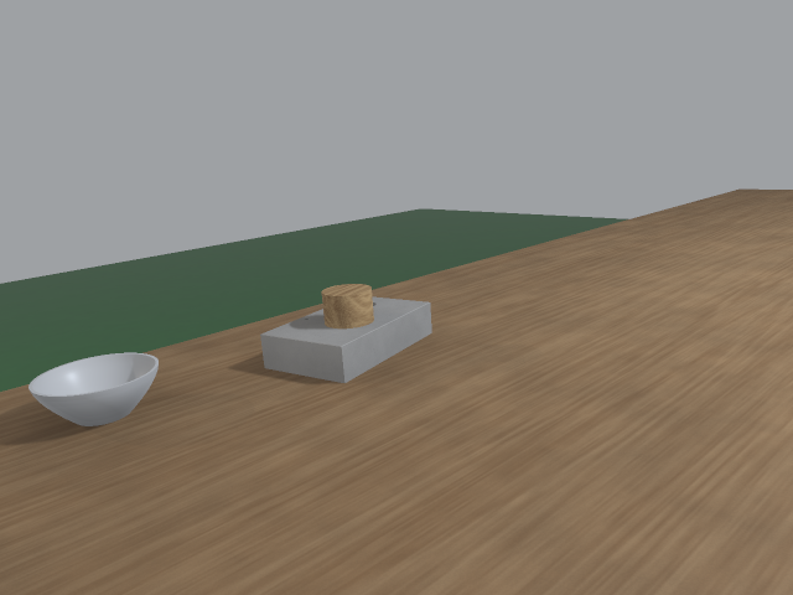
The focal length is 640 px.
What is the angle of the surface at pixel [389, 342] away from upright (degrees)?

0

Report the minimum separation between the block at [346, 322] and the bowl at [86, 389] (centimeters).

8.1

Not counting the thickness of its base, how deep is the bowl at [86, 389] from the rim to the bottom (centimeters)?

2.5

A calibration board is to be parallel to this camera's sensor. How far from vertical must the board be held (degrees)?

14

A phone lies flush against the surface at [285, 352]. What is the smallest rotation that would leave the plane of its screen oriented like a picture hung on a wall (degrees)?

0

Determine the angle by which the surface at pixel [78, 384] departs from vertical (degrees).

37

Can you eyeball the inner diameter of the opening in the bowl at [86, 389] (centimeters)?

7.7

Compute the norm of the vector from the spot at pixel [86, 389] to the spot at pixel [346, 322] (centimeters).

19.3

